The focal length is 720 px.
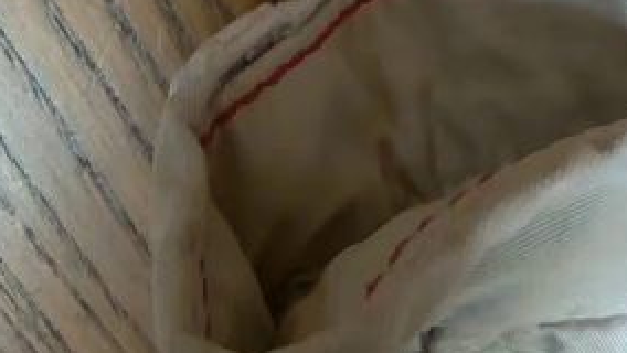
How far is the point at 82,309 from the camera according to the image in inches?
4.46

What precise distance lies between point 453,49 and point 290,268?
3.8 centimetres

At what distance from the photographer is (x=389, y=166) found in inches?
4.05

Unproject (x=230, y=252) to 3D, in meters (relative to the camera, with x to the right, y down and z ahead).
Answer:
(-0.012, 0.010, 0.100)

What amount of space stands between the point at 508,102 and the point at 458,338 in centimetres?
3.8

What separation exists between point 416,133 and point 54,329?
0.211ft

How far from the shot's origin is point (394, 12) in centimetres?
9.4

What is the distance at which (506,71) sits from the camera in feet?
0.323

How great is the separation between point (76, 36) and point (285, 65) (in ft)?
0.094

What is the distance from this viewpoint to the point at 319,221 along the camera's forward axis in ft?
0.340

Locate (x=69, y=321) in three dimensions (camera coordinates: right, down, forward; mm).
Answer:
(-39, 23, 114)

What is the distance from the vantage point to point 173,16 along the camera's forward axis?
0.095 meters

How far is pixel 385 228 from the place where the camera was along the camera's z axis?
4.03 inches

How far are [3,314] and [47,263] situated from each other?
0.039 feet

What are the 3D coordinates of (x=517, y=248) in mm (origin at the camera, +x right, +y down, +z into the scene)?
(29, 10, 105)

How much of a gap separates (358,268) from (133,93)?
0.129ft

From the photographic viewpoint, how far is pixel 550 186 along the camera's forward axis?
9.9 cm

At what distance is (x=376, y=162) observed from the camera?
10.2cm
